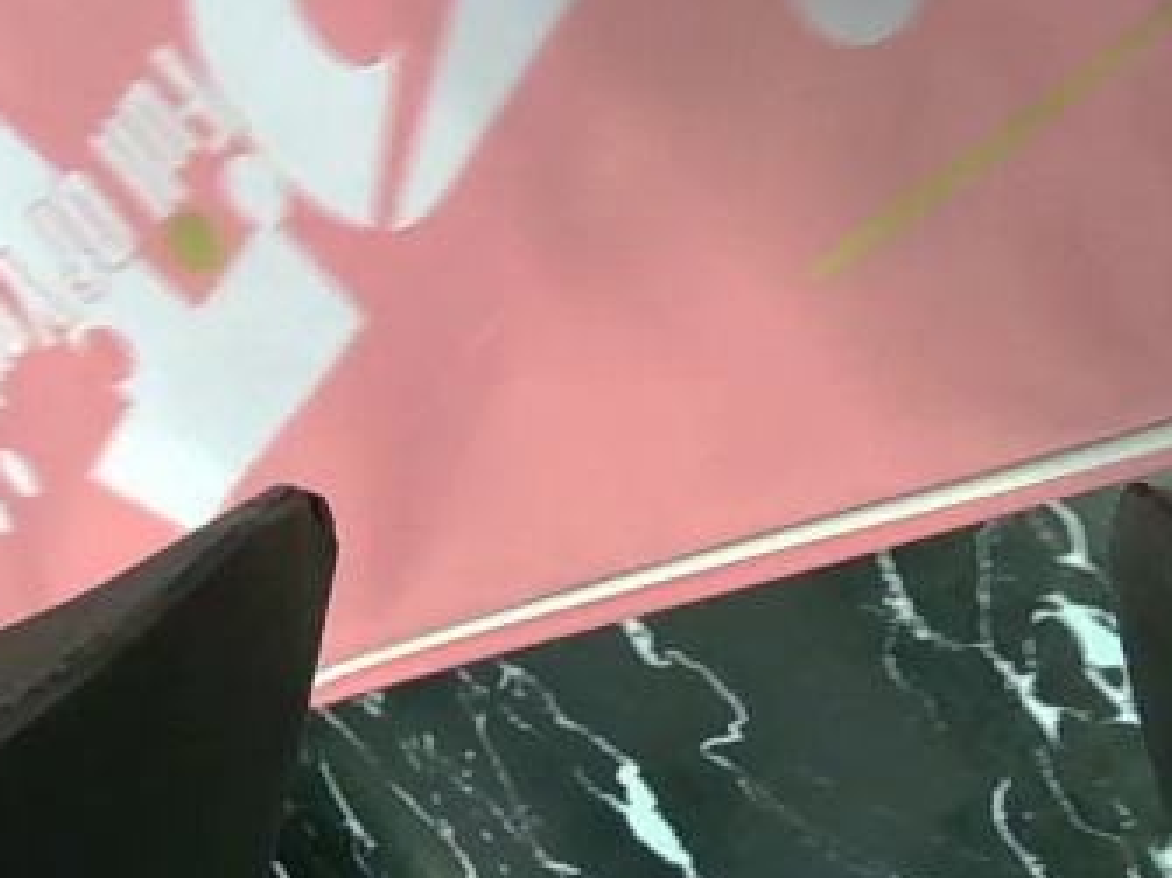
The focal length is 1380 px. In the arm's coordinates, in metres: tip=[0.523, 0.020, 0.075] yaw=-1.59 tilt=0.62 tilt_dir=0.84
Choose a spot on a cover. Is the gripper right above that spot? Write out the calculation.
Cover: at (834, 15)
Where the gripper would land: (889, 350)
Offset right in the image ≈ -0.008 m
Offset up in the image ≈ 0.045 m
Image right, in the arm's axes = (cos(yaw), sin(yaw)) = (cos(-1.59), sin(-1.59)) = (-0.019, -1.000)
Image up, in the arm's axes = (-sin(yaw), cos(yaw)) = (1.000, -0.019)
Move = offset right * image right + offset up * image up = -0.008 * (-0.019, -1.000) + 0.045 * (1.000, -0.019) = (0.045, 0.007) m
New position = tip + move = (0.523, 0.020) + (0.045, 0.007) = (0.568, 0.027) m
Length of the move = sqrt(0.045^2 + 0.007^2) = 0.046 m
Lined up (within 0.02 m)? 0.046 >= 0.02, so no
